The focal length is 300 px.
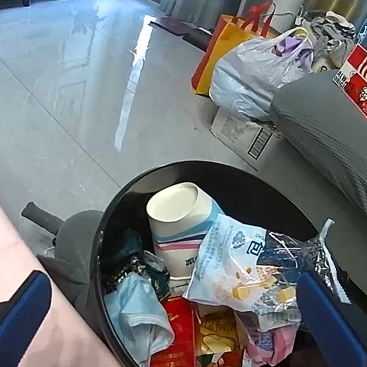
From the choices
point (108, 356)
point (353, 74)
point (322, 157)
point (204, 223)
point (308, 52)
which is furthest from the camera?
point (308, 52)

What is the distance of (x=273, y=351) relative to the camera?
24.2 cm

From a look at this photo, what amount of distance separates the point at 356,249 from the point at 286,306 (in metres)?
0.551

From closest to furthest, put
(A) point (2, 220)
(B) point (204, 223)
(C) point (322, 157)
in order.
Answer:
(A) point (2, 220)
(B) point (204, 223)
(C) point (322, 157)

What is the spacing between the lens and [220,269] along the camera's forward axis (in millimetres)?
232

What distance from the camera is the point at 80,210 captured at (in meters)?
0.695

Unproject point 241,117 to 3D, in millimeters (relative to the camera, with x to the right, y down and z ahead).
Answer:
(188, -216, 950)

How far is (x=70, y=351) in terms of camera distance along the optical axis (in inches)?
5.77

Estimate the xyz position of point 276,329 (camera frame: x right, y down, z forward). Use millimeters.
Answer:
(86, 132, 242)

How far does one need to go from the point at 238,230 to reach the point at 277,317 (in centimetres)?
8.1

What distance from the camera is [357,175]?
21.26 inches

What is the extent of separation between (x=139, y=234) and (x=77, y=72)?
1.041 m

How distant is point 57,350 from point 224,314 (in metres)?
0.179

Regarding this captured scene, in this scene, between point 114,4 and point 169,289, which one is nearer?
point 169,289

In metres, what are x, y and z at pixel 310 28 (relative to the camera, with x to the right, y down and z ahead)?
(0.517, -0.626, 1.022)

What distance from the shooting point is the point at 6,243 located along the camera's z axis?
17.6cm

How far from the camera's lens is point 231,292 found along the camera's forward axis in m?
0.214

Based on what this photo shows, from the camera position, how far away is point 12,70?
0.986 metres

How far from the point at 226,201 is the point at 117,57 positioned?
3.978 ft

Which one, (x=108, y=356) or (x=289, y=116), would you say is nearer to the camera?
(x=108, y=356)

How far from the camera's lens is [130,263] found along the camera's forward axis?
0.257 m

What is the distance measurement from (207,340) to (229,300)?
3.49 inches
